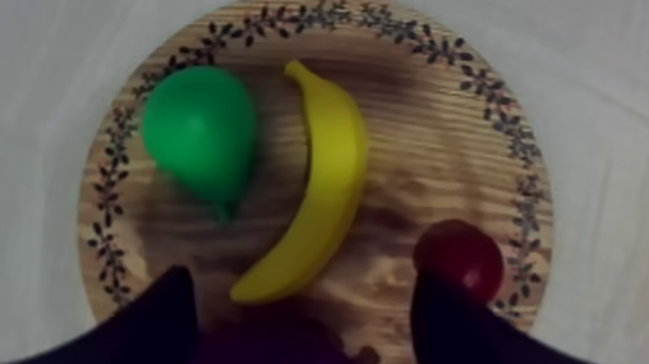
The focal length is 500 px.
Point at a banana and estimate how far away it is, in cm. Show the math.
Position in the image: (289, 266)
Opposite edges: (282, 297), (334, 85)
Size in pixels = sqrt((334 - 282)**2 + (297 - 85)**2) = 218 px
Actual size ~ 12.7 cm
Depth = focal length * actual size / size in pixels = 500 * 12.7 / 218 = 29.1 cm
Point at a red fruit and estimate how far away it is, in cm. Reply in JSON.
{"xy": [456, 253], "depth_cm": 26.7}
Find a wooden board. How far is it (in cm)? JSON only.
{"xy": [456, 166], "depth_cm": 30.2}
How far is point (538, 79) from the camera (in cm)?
30.9
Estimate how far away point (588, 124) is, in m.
0.309
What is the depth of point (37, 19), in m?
0.309
